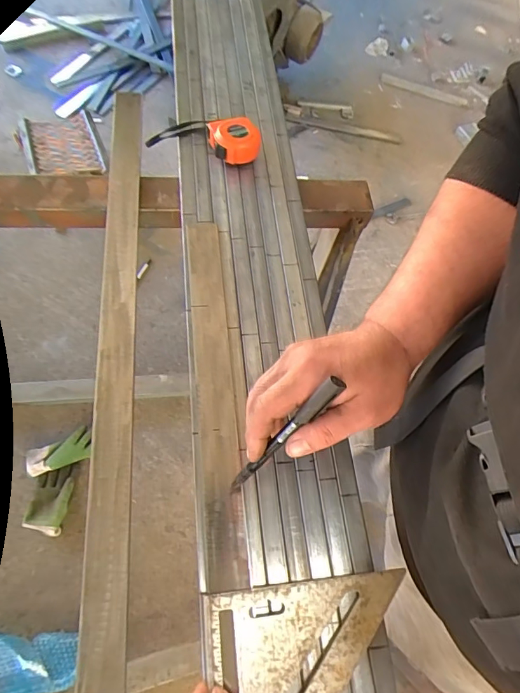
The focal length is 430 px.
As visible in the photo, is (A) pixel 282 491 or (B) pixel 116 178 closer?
(A) pixel 282 491

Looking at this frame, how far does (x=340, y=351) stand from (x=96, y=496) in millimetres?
270

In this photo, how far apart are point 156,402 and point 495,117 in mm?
1139

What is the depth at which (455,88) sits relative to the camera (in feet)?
6.707

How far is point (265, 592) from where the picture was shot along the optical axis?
0.372 m

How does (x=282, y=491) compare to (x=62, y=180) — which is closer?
(x=282, y=491)

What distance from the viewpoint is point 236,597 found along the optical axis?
36.6 centimetres

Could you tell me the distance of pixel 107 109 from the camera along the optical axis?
167.8cm

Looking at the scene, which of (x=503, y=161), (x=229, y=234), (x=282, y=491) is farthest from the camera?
(x=229, y=234)

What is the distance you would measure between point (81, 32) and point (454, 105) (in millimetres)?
1652

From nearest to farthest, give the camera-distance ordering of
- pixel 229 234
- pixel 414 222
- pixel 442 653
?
1. pixel 229 234
2. pixel 442 653
3. pixel 414 222

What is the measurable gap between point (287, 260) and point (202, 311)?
0.129 m

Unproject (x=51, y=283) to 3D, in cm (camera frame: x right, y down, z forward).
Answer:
(-67.3, -20.2, 139.4)

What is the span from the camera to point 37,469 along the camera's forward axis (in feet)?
3.751

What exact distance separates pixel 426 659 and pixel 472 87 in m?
2.284

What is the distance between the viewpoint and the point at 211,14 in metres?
0.722

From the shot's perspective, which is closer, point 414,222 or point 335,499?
point 335,499

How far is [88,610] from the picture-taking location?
371mm

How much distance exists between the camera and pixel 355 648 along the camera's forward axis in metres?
0.363

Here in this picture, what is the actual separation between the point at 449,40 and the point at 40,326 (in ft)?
8.009

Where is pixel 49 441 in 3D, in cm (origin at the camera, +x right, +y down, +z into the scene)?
(-60.5, 27.3, 123.9)

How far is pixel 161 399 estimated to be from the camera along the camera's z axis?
1.314 meters

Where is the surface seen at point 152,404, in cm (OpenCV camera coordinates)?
(-32.3, 17.5, 129.9)
